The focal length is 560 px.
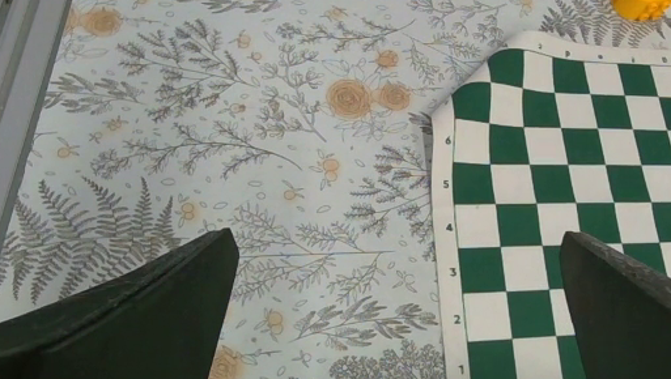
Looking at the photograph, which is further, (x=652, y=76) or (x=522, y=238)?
(x=652, y=76)

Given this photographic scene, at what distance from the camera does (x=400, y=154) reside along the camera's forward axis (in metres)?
0.48

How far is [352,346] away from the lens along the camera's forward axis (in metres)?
0.42

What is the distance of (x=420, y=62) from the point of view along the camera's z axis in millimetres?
513

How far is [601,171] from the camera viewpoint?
485mm

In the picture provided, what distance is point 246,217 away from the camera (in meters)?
0.45

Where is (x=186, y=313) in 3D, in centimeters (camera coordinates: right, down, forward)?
(-3.1, 2.6, 12.3)

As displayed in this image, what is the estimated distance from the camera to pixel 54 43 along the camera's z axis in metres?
0.50

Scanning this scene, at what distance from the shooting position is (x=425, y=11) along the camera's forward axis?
53.5 centimetres

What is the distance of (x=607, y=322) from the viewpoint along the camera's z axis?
0.11 metres

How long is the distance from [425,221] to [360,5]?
220 mm

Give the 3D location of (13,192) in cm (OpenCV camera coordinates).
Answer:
(-24.1, 0.2, 45.3)

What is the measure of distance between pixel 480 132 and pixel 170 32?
0.936ft

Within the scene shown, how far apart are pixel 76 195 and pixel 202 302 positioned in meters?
0.36

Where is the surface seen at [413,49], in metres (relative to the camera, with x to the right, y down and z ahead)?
(0.074, -0.132, 0.518)

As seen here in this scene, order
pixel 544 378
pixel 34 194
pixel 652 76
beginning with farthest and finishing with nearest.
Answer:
pixel 652 76, pixel 34 194, pixel 544 378

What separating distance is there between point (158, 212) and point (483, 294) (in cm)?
26.0

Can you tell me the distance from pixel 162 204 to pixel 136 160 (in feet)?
0.14

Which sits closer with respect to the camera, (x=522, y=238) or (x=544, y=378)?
(x=544, y=378)

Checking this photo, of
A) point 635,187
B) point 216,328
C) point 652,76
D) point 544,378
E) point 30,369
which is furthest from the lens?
point 652,76

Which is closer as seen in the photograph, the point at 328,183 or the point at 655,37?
the point at 328,183

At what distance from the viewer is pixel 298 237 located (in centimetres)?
44.8

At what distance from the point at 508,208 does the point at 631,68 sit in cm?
21.1
